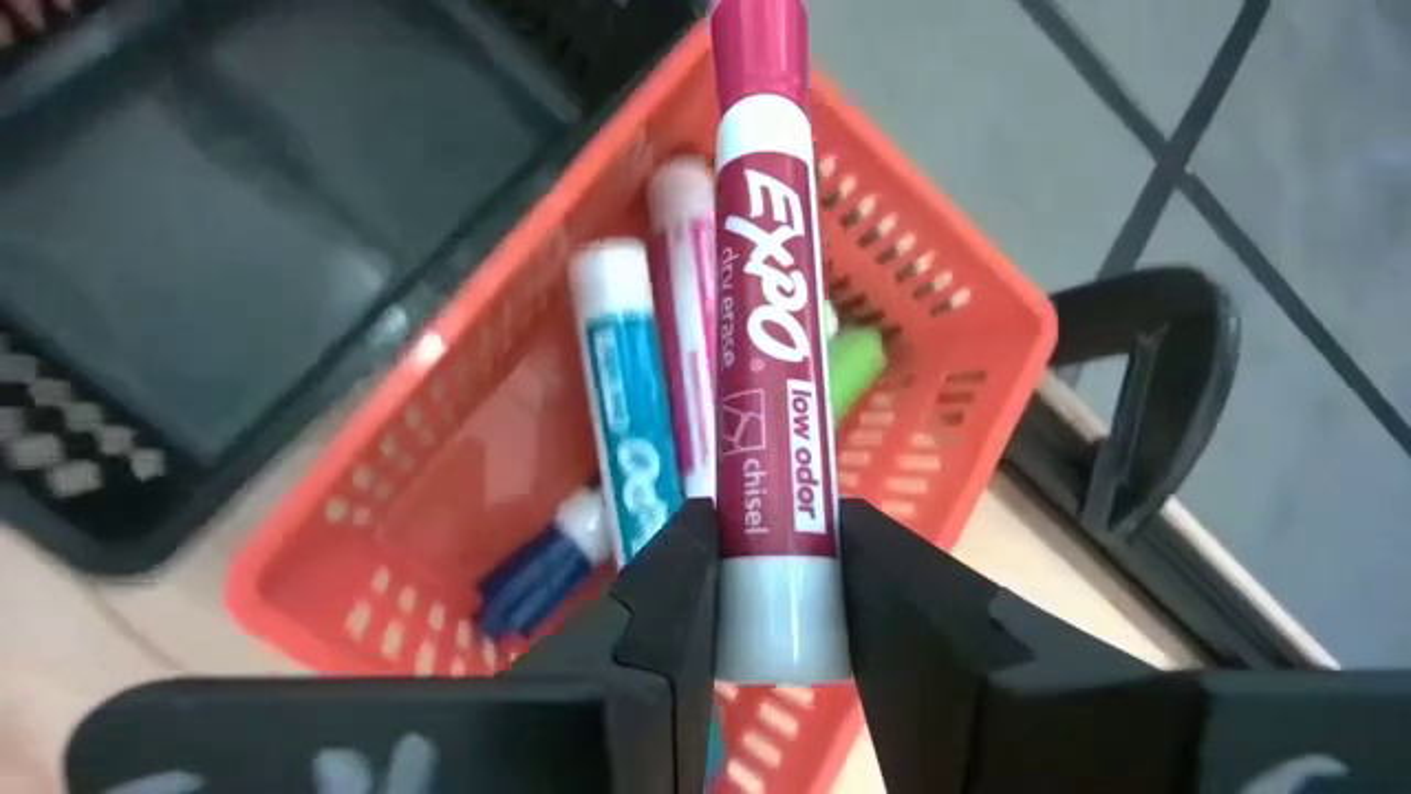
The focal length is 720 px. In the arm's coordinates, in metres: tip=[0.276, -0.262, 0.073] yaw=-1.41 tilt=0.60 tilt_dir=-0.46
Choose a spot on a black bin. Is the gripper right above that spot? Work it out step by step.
Black bin: pixel (221, 199)
Spot straight below the gripper: (776, 520)
Offset right in the image ≈ -0.096 m
Offset up in the image ≈ 0.068 m
Image right, in the arm's axes = (cos(yaw), sin(yaw)) = (cos(-1.41), sin(-1.41)) = (0.160, -0.987)
Image up, in the arm's axes = (-sin(yaw), cos(yaw)) = (0.987, 0.160)
Move = offset right * image right + offset up * image up = -0.096 * (0.160, -0.987) + 0.068 * (0.987, 0.160) = (0.052, 0.106) m
Goal = tip + move = (0.276, -0.262) + (0.052, 0.106) = (0.328, -0.156) m
Distance to move = sqrt(0.052^2 + 0.106^2) = 0.118 m
Lined up (within 0.02 m)? 0.118 >= 0.02, so no
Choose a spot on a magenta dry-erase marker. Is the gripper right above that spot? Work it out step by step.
Magenta dry-erase marker: pixel (757, 331)
Spot straight below the gripper: (776, 520)
Offset right in the image ≈ -0.007 m
Offset up in the image ≈ 0.026 m
Image right, in the arm's axes = (cos(yaw), sin(yaw)) = (cos(-1.41), sin(-1.41)) = (0.160, -0.987)
Image up, in the arm's axes = (-sin(yaw), cos(yaw)) = (0.987, 0.160)
Move = offset right * image right + offset up * image up = -0.007 * (0.160, -0.987) + 0.026 * (0.987, 0.160) = (0.025, 0.011) m
Goal = tip + move = (0.276, -0.262) + (0.025, 0.011) = (0.301, -0.251) m
Distance to move = sqrt(0.025^2 + 0.011^2) = 0.027 m
Lined up (within 0.02 m)? 0.027 >= 0.02, so no
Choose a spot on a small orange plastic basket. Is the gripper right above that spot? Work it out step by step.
Small orange plastic basket: pixel (968, 287)
Spot straight below the gripper: (776, 520)
Offset right in the image ≈ 0.076 m
Offset up in the image ≈ 0.055 m
Image right, in the arm's axes = (cos(yaw), sin(yaw)) = (cos(-1.41), sin(-1.41)) = (0.160, -0.987)
Image up, in the arm's axes = (-sin(yaw), cos(yaw)) = (0.987, 0.160)
Move = offset right * image right + offset up * image up = 0.076 * (0.160, -0.987) + 0.055 * (0.987, 0.160) = (0.066, -0.066) m
Goal = tip + move = (0.276, -0.262) + (0.066, -0.066) = (0.342, -0.328) m
Distance to move = sqrt(0.066^2 + (-0.066)^2) = 0.093 m
Lined up (within 0.02 m)? 0.093 >= 0.02, so no
